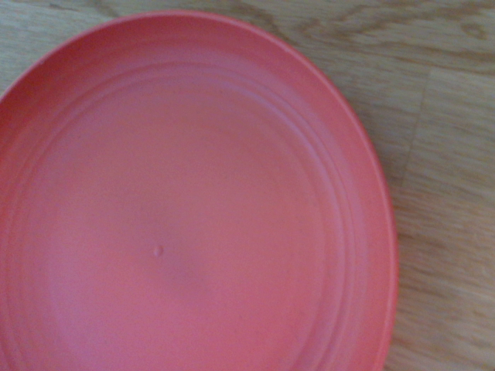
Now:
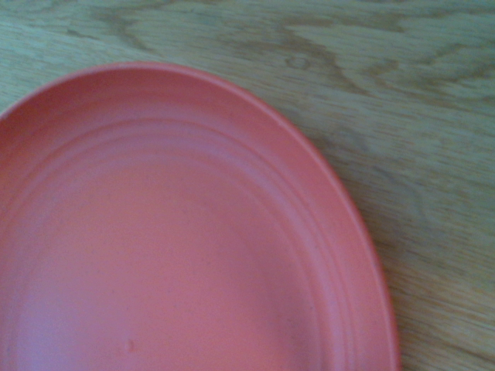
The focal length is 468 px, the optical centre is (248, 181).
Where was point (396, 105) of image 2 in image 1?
[319, 52]
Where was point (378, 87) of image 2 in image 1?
[306, 39]
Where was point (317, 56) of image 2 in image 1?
[259, 17]
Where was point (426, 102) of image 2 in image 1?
[340, 49]
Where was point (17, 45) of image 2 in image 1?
[3, 18]
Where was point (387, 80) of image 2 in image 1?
[312, 34]
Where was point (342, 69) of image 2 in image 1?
[278, 27]
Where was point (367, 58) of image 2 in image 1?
[297, 18]
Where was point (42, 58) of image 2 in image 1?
[26, 28]
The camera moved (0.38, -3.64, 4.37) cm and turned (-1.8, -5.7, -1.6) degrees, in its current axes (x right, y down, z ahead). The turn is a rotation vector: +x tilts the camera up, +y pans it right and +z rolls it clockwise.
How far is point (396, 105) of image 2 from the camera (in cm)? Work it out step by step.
In image 1: (319, 52)
Lens distortion: small
With the camera's turn undone = (319, 52) rotated by (1.8, 5.7, 1.6) degrees = (372, 36)
Shift in y = 36 − 105 = -69 px
Pixels from centre = 36 − 181 = -145 px
Depth = (focal length × move down − pixels from centre × move ahead) ÷ shift = (468 × (-3.64) − (-145) × 4.37) ÷ (-69) = (-1703.52 − (-633.65)) ÷ (-69) = -1069.87 ÷ (-69) = 15.5 cm
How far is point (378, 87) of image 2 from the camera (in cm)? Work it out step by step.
In image 1: (306, 39)
Lens distortion: small
With the camera's turn undone = (306, 39) rotated by (1.8, 5.7, 1.6) degrees = (359, 22)
Shift in y = 22 − 87 = -65 px
Pixels from centre = 22 − 181 = -159 px
Depth = (focal length × move down − pixels from centre × move ahead) ÷ shift = (468 × (-3.64) − (-159) × 4.37) ÷ (-65) = (-1703.52 − (-694.83)) ÷ (-65) = -1008.69 ÷ (-65) = 15.5 cm
